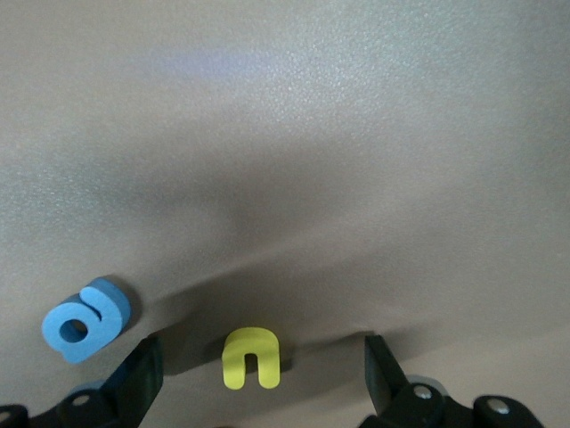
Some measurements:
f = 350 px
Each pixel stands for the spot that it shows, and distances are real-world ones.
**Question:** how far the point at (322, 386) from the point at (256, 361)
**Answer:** approx 3 centimeters

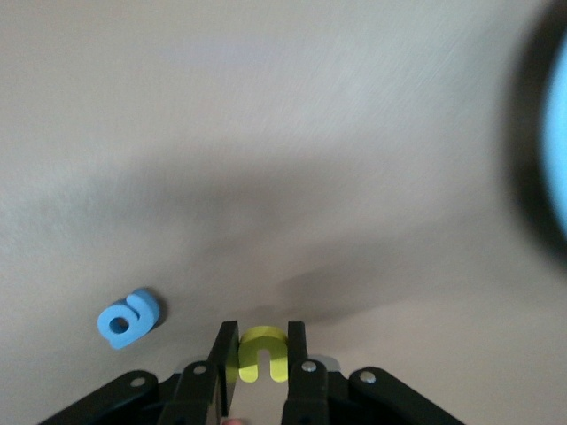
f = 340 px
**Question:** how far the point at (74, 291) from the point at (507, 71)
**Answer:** approx 25 centimeters

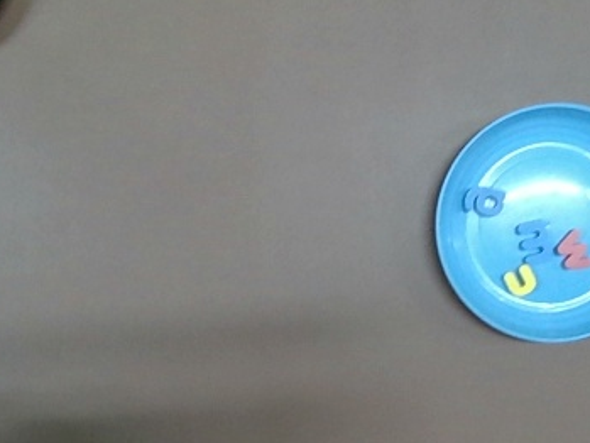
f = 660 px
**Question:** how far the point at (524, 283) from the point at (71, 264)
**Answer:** approx 40 centimeters

